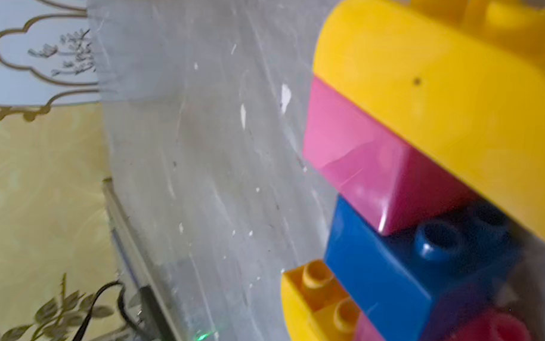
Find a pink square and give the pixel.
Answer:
[358, 159]

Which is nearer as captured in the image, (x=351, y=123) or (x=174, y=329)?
(x=351, y=123)

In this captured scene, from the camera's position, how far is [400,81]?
0.205 ft

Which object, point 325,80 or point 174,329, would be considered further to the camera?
point 174,329

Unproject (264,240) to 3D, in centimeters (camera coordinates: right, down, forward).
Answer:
(-0.2, 3.0, 19.2)

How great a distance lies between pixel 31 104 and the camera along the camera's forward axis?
0.587 metres

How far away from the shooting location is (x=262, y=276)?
0.201m

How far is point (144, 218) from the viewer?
43.0 cm

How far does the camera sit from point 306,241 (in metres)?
0.158

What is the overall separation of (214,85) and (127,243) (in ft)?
1.317

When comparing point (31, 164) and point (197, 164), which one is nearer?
point (197, 164)

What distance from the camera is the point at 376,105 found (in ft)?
0.221

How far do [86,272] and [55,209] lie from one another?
116mm

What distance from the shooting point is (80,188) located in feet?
2.139

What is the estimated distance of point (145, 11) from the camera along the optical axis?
0.276 metres

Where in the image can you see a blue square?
(408, 282)

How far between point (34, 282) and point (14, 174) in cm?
16.8

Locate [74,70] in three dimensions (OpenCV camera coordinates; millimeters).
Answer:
(-227, -113, 583)

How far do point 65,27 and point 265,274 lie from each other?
47.2 centimetres
